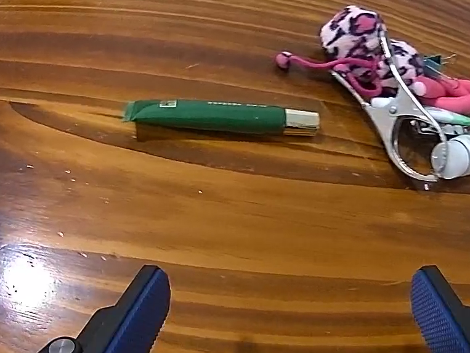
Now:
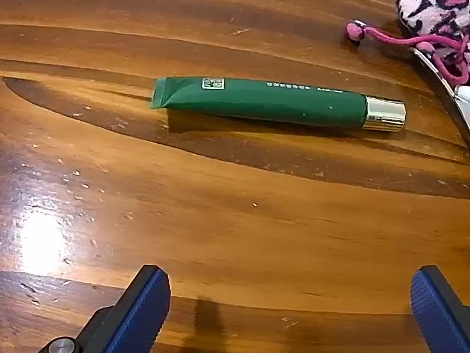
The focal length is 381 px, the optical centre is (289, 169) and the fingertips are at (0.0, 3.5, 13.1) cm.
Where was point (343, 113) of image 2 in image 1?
[266, 122]
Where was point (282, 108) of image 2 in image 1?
[219, 120]
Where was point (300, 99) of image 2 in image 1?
[233, 112]
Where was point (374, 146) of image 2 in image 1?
[296, 148]
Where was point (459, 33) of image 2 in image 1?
[370, 54]
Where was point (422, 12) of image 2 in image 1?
[337, 39]
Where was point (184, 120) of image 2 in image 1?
[147, 131]
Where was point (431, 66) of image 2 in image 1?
[345, 83]
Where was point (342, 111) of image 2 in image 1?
[266, 120]
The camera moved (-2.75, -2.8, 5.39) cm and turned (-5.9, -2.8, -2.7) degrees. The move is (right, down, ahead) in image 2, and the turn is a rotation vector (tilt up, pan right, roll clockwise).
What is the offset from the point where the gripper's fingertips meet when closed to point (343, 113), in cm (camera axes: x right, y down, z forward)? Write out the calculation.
In image 1: (266, 122)
Lens distortion: small
With the camera's turn undone = (266, 122) rotated by (5.9, 2.8, 2.7) degrees = (288, 81)
Disparity in x = 288 − 343 = -55 px
Pixels from centre = 288 − 289 = -1 px
Depth = (focal length × move right − pixels from centre × move ahead) ÷ disparity = (381 × (-2.75) − (-1) × 5.39) ÷ (-55) = (-1047.75 − (-5.39)) ÷ (-55) = -1042.36 ÷ (-55) = 19.0 cm
Right of the camera = (x − centre x) × depth ÷ focal length = (343 − 289) × 19.0 ÷ 381 = 2.7 cm
Down from the camera = (y − centre y) × depth ÷ focal length = (113 − 169) × 19.0 ÷ 381 = -2.8 cm
From the fingertips = (right, down, depth) − fingertips = (2.7, -2.8, 19.0) − (0.0, 3.5, 13.1) = (2.7, -6.3, 5.9) cm
Between the fingers? no
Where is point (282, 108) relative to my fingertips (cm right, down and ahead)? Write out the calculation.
In image 1: (219, 120)
Lens distortion: small
With the camera's turn undone = (219, 120) rotated by (5.9, 2.8, 2.7) degrees = (240, 77)
Disparity in x = 240 − 282 = -42 px
Pixels from centre = 240 − 289 = -49 px
Depth = (focal length × move right − pixels from centre × move ahead) ÷ disparity = (381 × (-2.75) − (-49) × 5.39) ÷ (-42) = (-1047.75 − (-264.11)) ÷ (-42) = -783.64 ÷ (-42) = 18.7 cm
Right of the camera = (x − centre x) × depth ÷ focal length = (282 − 289) × 18.7 ÷ 381 = -0.3 cm
Down from the camera = (y − centre y) × depth ÷ focal length = (108 − 169) × 18.7 ÷ 381 = -3.0 cm
From the fingertips = (right, down, depth) − fingertips = (-0.3, -3.0, 18.7) − (0.0, 3.5, 13.1) = (-0.3, -6.5, 5.6) cm
Between the fingers? no
